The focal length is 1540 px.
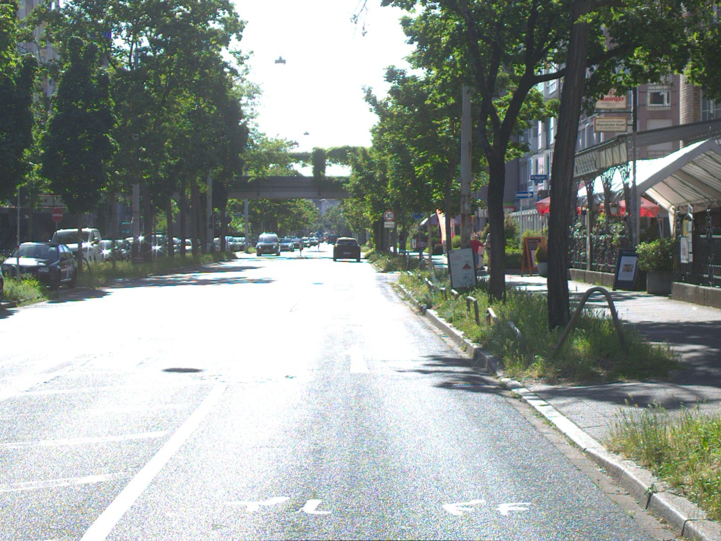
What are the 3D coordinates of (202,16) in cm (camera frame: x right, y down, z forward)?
(-705, -1123, 6880)

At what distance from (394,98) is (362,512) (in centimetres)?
3431

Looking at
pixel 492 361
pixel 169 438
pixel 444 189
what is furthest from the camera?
pixel 444 189

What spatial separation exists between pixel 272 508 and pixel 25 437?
148 inches

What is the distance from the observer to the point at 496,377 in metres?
18.1

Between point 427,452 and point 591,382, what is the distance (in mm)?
5708

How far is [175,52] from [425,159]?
21635 mm

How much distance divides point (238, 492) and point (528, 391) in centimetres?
736

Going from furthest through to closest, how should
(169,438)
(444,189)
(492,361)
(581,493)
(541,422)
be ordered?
(444,189) → (492,361) → (541,422) → (169,438) → (581,493)

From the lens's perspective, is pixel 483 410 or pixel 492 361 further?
pixel 492 361

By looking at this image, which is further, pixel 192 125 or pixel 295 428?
pixel 192 125

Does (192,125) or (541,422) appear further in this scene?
(192,125)

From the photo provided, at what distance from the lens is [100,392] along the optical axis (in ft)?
51.0

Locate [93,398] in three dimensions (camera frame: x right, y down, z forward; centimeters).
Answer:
(-257, 123, 1489)

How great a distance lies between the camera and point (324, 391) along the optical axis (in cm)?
1586

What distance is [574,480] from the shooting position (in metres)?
10.0

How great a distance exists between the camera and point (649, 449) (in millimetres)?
10381

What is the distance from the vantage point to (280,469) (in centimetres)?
1038

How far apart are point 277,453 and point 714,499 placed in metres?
3.66

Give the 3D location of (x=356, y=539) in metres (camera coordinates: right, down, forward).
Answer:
(-0.02, 1.39, 8.01)

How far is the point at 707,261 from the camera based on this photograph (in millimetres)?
30169

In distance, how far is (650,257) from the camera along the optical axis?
3710cm

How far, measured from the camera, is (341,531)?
828 centimetres
